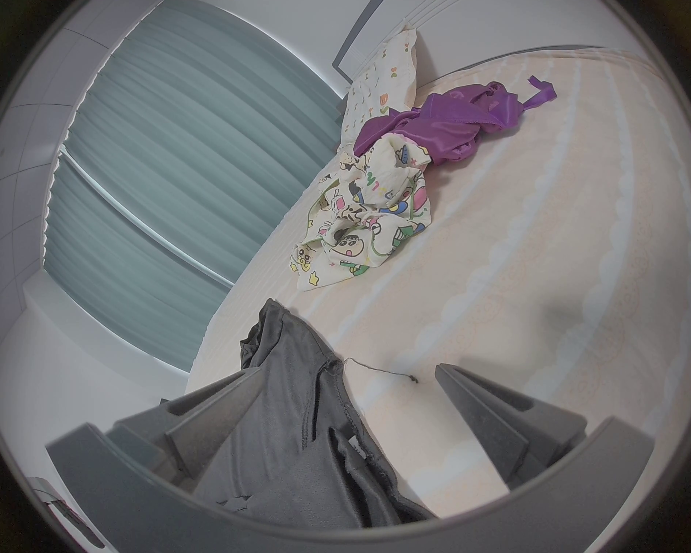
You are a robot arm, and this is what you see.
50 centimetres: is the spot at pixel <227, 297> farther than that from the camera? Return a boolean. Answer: True
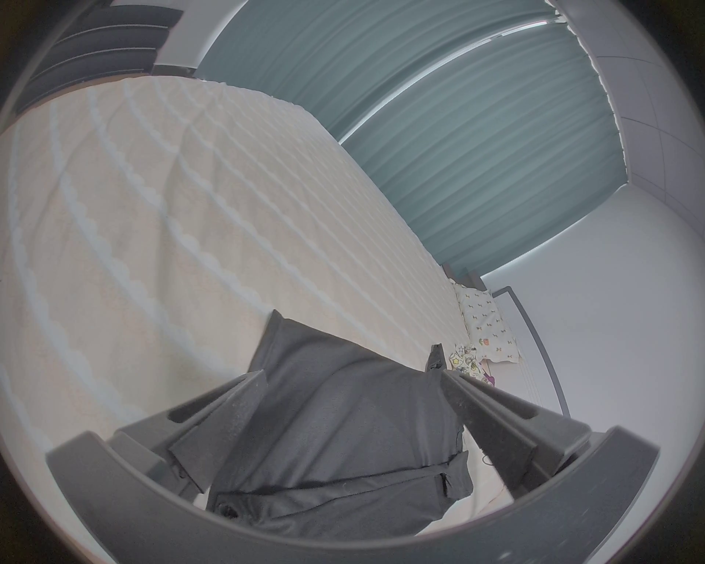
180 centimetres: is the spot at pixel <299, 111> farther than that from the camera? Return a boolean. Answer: False
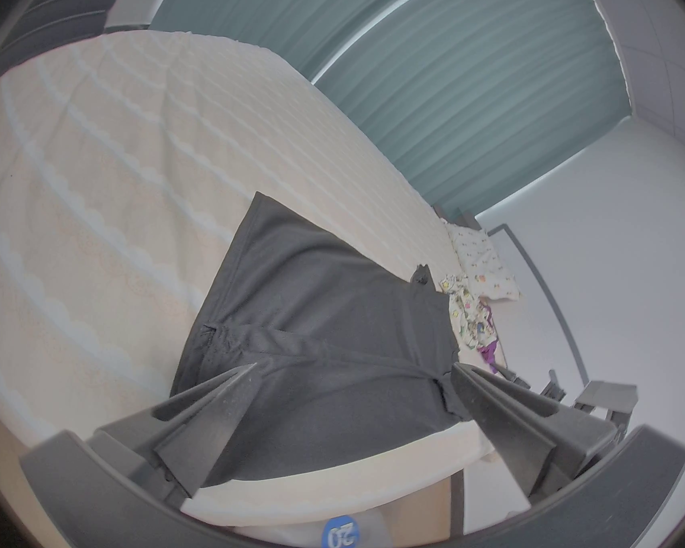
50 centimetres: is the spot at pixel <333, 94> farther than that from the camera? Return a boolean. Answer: True
